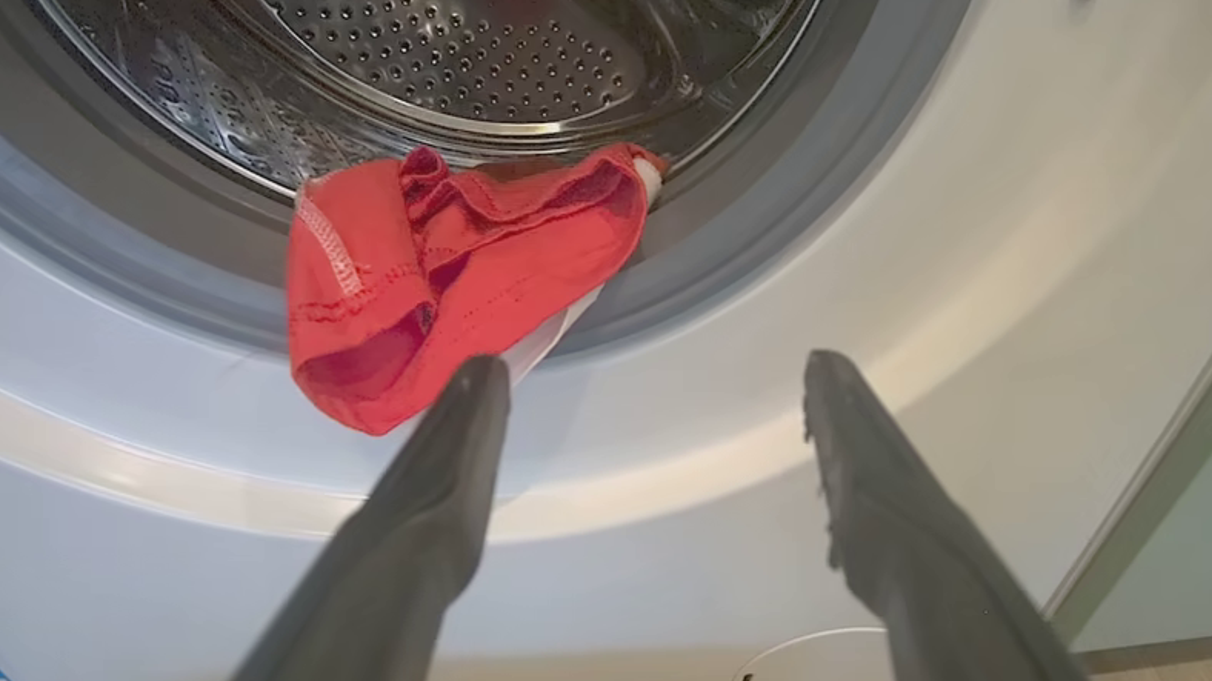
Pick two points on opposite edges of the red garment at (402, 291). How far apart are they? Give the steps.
Physical size ≈ 9.6 cm
Edge pixels: (288, 294), (602, 287)
Size in the image = √((602 - 288)² + (294 - 287)²) = 314 px
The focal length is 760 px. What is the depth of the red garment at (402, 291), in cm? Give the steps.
Distance from the camera = focal length × physical size / size in the image = 760 × 9.6 / 314 = 23.2 cm
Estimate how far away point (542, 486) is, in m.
0.322
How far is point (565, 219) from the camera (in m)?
0.267
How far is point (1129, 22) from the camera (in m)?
0.223
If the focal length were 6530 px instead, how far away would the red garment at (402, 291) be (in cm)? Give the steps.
Distance from the camera = focal length × physical size / size in the image = 6530 × 9.6 / 314 = 199.6 cm
